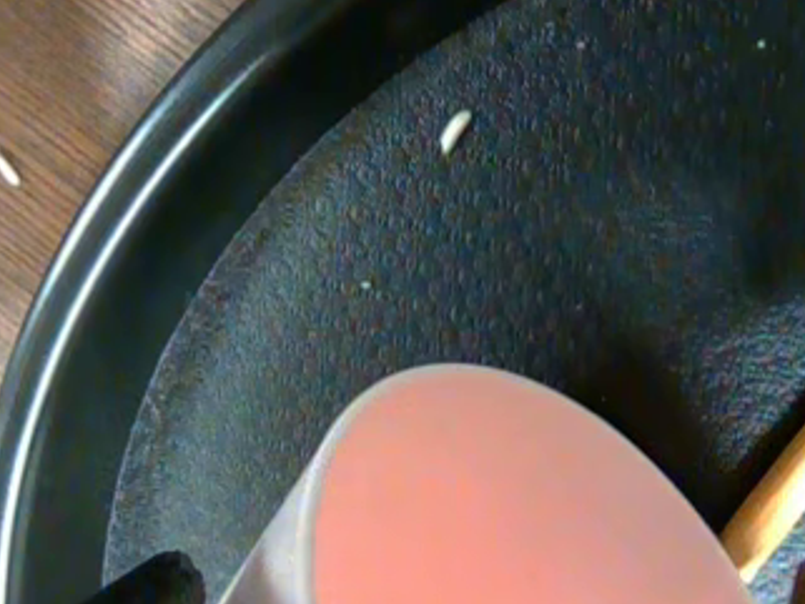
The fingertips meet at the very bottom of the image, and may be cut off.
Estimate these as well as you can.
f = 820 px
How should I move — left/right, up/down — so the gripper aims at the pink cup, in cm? The in-plane displacement between the gripper axis and the pink cup amounts to 0.0 centimeters to the left and 0.5 centimeters down.
